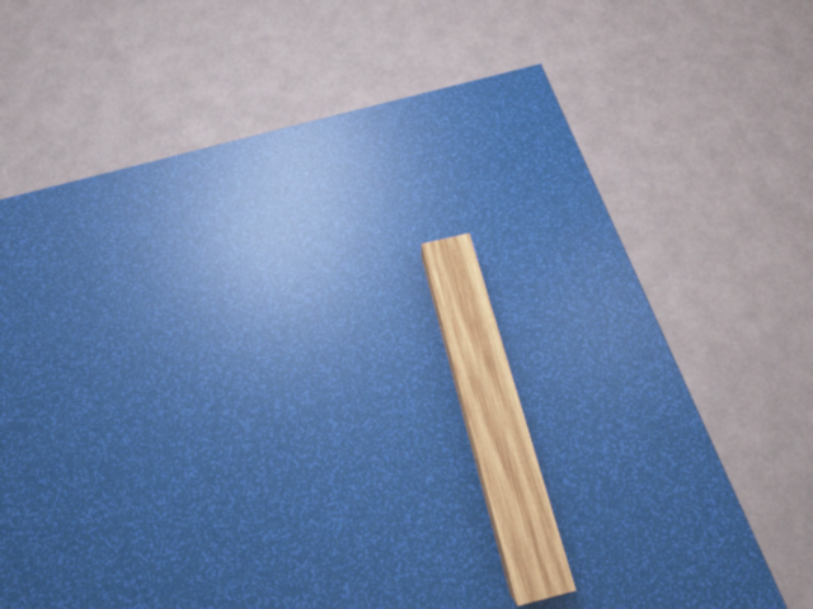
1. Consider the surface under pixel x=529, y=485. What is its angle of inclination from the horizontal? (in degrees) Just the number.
0
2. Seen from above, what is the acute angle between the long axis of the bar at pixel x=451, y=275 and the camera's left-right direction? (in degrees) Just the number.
77
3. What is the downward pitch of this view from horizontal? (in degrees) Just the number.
73
